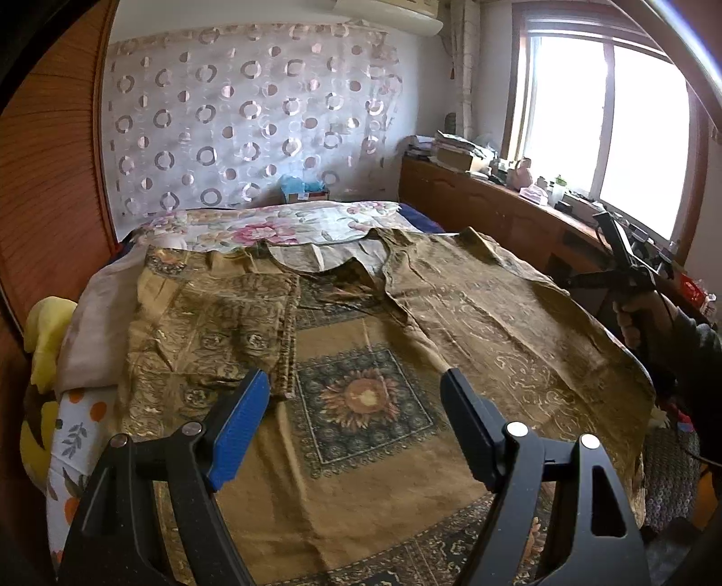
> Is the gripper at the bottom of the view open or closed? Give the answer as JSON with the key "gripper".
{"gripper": "open"}
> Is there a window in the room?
Yes, there is a window in the room.
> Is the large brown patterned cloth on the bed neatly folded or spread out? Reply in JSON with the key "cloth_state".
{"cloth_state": "spread out"}
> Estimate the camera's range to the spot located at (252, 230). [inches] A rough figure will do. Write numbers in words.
Forty-three inches
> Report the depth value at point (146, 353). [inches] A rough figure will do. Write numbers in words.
Seven inches
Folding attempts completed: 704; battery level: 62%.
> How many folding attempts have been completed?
704 folding attempts have been completed.
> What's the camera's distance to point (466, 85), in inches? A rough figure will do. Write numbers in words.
Sixty-one inches
